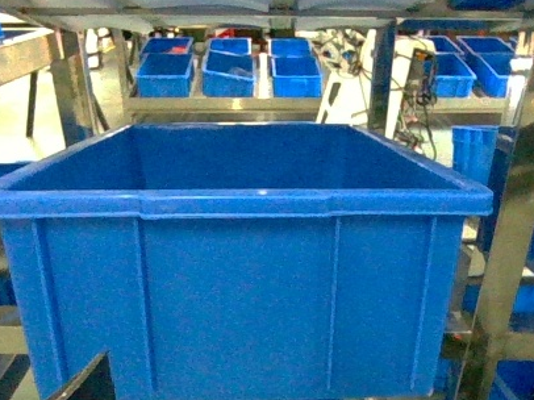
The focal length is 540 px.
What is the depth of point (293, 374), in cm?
40.7
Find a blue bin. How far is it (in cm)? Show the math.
Position in the image: (226, 271)
Endpoints: (11, 269), (455, 256)
Size in the image = √((455 − 11)² + (269 − 256)²) = 444 px
Actual size ≈ 30.6 cm
Depth = focal length × actual size ÷ size in the image = 540 × 30.6 ÷ 444 = 37.2 cm
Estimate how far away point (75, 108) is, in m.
1.093
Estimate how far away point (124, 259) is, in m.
0.360
